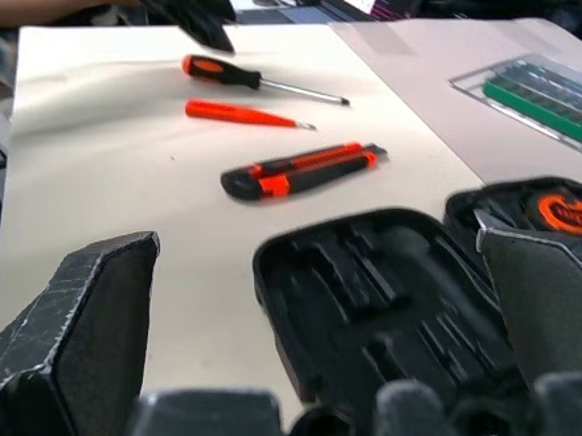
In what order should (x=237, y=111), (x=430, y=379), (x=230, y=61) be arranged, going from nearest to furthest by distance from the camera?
(x=430, y=379) < (x=237, y=111) < (x=230, y=61)

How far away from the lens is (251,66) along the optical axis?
602 mm

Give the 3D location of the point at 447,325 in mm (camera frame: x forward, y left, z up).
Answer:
(290, -87, -60)

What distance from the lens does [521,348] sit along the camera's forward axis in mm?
88

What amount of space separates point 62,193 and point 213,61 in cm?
23.7

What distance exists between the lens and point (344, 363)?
0.270 metres

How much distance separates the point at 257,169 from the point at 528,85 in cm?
34.5

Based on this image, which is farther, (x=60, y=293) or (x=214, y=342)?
(x=214, y=342)

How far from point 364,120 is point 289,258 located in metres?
0.235

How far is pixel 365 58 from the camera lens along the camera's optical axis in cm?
65.6

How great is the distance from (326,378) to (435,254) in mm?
125

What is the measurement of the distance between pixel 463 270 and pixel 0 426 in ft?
0.985

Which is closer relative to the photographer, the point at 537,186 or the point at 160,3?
the point at 537,186

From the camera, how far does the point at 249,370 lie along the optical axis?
275 mm

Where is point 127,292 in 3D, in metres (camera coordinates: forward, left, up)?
(0.082, 0.026, -0.012)

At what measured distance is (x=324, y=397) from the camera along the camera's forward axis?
255 millimetres

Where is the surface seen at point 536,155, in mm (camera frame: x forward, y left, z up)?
(495, -231, 59)

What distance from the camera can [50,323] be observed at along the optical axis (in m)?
0.062

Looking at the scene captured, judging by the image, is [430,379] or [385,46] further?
[385,46]

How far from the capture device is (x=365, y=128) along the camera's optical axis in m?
0.509

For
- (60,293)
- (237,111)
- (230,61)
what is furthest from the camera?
(230,61)

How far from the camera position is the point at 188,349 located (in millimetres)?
282

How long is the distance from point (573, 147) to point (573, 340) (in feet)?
1.665
